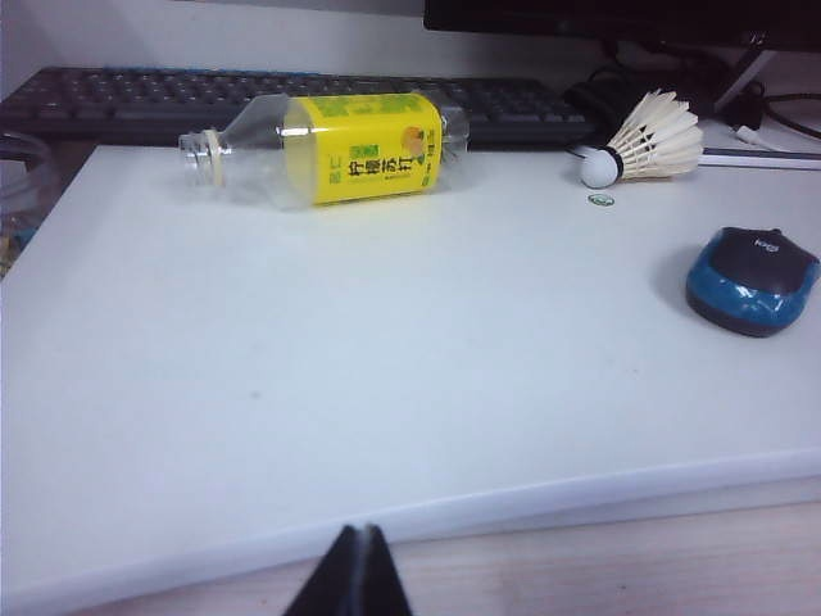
The side of the gripper that the badminton ball is on is the right.
Straight-line range from the fingertips to the mouse: 262 mm.
For alignment with the keyboard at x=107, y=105, the direction of travel is left.
Counting only the direction the gripper points, the badminton ball is ahead of the jaw tips by 366 mm.
Looking through the wrist camera, the vertical separation between the gripper's forward line and the keyboard is 5 mm up.
The keyboard lies ahead of the gripper tips, along the gripper axis, by 364 mm.
